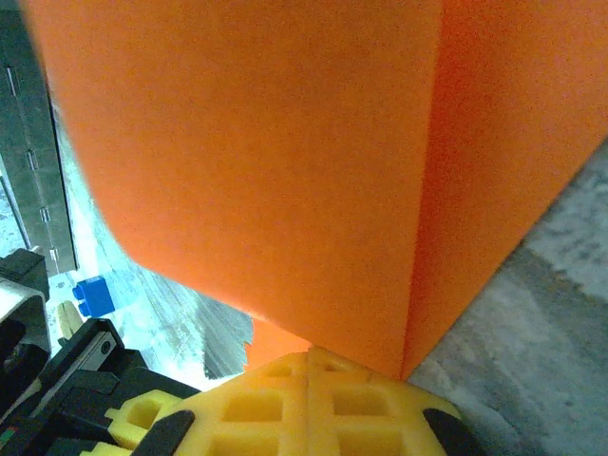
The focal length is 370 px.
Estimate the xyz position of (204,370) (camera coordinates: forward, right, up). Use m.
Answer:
(0.174, -0.047, -0.067)

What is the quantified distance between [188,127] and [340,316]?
0.216ft

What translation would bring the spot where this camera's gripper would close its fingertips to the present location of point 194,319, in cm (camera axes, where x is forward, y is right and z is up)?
(7.1, -5.0, -0.5)

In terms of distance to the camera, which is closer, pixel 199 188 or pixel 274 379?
pixel 274 379

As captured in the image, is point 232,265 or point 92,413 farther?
point 92,413

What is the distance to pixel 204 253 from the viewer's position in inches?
4.69

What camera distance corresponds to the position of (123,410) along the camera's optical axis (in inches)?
5.38

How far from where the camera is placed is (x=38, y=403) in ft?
0.47

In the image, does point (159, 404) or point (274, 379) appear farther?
point (159, 404)

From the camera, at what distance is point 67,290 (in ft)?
2.13

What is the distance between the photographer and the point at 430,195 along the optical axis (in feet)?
0.18

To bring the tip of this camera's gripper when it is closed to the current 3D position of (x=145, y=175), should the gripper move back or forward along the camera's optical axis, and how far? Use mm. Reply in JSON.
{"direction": "forward", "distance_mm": 43}

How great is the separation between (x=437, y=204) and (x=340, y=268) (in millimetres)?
26

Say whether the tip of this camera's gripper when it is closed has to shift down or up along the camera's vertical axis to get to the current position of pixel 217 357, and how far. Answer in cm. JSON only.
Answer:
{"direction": "down", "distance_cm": 1.9}

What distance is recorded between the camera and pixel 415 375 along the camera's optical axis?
0.07 m

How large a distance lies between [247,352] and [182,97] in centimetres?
8.3

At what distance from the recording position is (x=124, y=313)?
0.987 feet

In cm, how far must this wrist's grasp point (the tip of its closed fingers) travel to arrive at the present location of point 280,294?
2.0

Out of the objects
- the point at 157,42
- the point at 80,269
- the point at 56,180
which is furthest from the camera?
the point at 80,269

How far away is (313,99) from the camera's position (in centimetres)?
6.7

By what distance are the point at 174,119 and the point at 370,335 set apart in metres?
0.08

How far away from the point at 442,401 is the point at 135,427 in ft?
0.38

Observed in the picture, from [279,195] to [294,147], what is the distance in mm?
12

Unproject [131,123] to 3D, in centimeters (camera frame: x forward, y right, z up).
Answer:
(13.0, -6.1, 3.7)

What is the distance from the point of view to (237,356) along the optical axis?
5.42 inches

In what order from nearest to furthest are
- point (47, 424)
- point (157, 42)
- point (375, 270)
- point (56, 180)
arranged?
point (375, 270) → point (157, 42) → point (47, 424) → point (56, 180)

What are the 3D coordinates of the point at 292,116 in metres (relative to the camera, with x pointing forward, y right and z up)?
(0.072, -0.003, 0.022)
